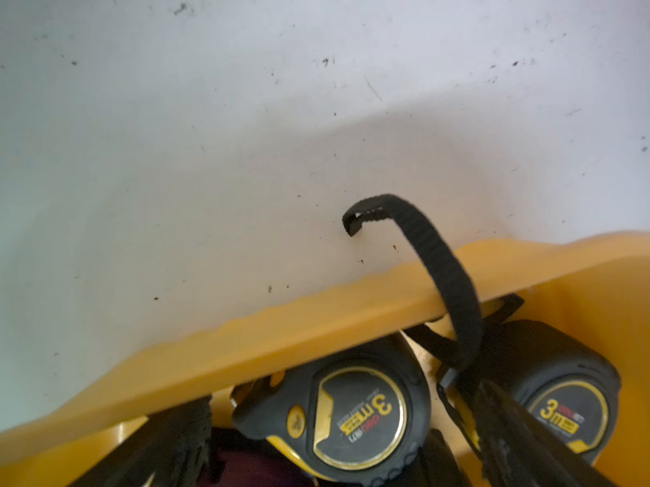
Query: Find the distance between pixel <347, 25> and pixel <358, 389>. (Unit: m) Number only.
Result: 0.135
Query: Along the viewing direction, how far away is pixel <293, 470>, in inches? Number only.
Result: 4.9
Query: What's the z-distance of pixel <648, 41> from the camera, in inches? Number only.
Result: 4.5
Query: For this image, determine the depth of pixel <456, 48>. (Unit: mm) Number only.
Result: 114
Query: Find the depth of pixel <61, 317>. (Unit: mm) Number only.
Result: 127
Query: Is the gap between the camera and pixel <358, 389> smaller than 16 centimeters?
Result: Yes.
